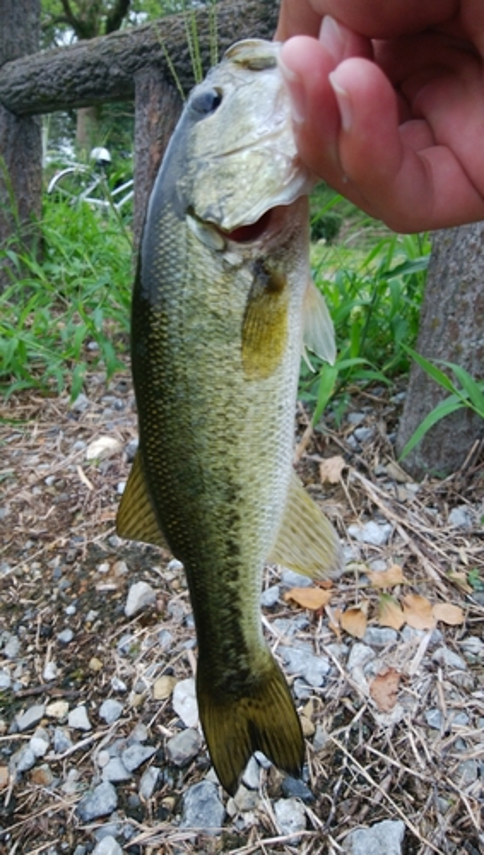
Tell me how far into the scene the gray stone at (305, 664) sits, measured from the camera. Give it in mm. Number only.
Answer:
660
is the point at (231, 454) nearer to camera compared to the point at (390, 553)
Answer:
yes
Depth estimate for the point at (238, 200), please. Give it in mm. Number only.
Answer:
446
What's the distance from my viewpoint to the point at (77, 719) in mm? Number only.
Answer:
658
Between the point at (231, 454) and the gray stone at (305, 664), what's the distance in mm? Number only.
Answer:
248
